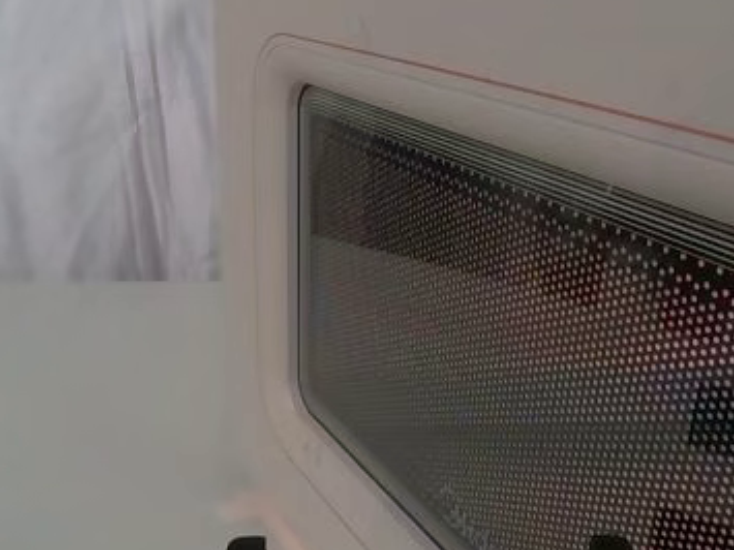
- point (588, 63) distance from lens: 16 cm
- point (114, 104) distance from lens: 65 cm
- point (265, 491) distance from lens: 37 cm
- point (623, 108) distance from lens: 16 cm
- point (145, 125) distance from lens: 66 cm
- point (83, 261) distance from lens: 69 cm
